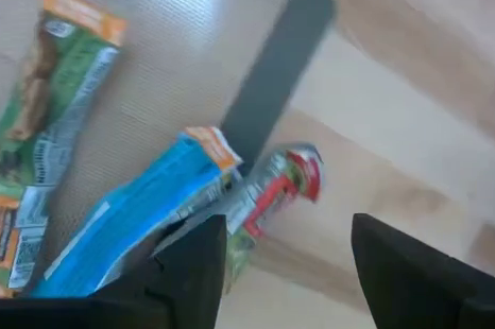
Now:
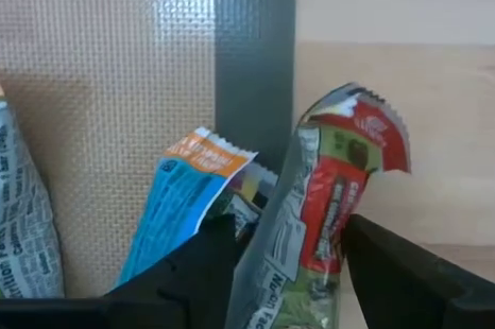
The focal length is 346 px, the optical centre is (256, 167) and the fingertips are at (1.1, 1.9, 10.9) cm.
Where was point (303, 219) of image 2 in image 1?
[255, 202]
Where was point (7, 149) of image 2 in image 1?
[99, 77]
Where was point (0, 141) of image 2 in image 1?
[98, 71]
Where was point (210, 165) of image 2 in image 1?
[214, 154]
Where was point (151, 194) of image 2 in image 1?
[170, 152]
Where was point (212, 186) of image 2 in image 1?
[212, 171]
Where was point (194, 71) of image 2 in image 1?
[224, 86]
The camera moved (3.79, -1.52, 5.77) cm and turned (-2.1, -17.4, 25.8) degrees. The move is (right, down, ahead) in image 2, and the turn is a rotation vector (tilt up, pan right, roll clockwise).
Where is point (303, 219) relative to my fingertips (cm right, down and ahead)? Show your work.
In image 1: (255, 202)
Lens distortion: small
Corrected for the turn = (255, 202) rotated by (2.1, 17.4, -25.8) degrees = (373, 164)
Disparity in x = 373 - 303 = 70 px
Pixels from centre = 373 - 256 = 117 px
Depth = (focal length · move right - pixels from centre · move ahead) / disparity = (346 · 3.79 - 117 · 5.77) / 70 = (1311.34 - 675.09) / 70 = 636.25 / 70 = 9.1 cm
Right of the camera = (x - centre x) · depth / focal length = (303 - 256) · 9.1 / 346 = 1.2 cm
Down from the camera = (y - centre y) · depth / focal length = (219 - 167) · 9.1 / 346 = 1.4 cm
From the fingertips = (right, down, depth) - fingertips = (1.2, 1.4, 9.1) - (1.1, 1.9, 10.9) = (0.1, -0.5, -1.8) cm
Is that point where the fingertips would close? maybe
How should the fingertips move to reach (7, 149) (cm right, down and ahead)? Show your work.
In image 1: (99, 77)
Lens distortion: small
Corrected for the turn = (99, 77) rotated by (2.1, 17.4, -25.8) degrees = (186, 122)
Disparity in x = 186 - 7 = 179 px
Pixels from centre = 186 - 256 = -70 px
Depth = (focal length · move right - pixels from centre · move ahead) / disparity = (346 · 3.79 - (-70) · 5.77) / 179 = (1311.34 - (-403.9)) / 179 = 1715.24 / 179 = 9.6 cm
Right of the camera = (x - centre x) · depth / focal length = (7 - 256) · 9.6 / 346 = -6.9 cm
Down from the camera = (y - centre y) · depth / focal length = (149 - 167) · 9.6 / 346 = -0.5 cm
From the fingertips = (right, down, depth) - fingertips = (-6.9, -0.5, 9.6) - (1.1, 1.9, 10.9) = (-8.0, -2.4, -1.3) cm
Is that point where the fingertips would close? no
